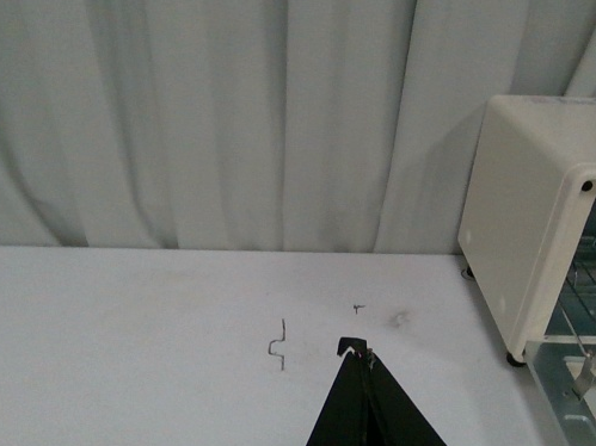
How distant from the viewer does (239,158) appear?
0.528 m

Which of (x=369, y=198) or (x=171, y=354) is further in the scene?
(x=369, y=198)

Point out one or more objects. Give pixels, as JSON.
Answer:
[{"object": "oven", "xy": [524, 225]}]

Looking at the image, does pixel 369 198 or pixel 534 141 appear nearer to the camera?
pixel 534 141

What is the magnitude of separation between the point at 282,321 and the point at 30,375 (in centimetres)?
23.7

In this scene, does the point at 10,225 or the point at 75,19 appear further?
the point at 10,225

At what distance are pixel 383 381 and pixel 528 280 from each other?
0.334 metres

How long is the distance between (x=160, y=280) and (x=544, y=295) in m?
0.398

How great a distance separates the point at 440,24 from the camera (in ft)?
1.448

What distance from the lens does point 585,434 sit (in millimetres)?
310

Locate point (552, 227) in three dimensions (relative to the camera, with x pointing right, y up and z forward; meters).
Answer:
(0.185, -0.003, 0.341)

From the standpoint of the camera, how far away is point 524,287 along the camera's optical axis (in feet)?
1.234

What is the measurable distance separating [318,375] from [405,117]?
269 millimetres

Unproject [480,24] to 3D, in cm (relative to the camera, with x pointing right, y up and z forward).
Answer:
(16.8, 18.3, 44.5)

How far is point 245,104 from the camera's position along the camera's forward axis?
19.51 inches

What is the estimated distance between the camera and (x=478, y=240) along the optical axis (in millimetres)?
488

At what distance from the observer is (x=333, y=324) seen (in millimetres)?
483

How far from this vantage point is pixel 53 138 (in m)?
0.530
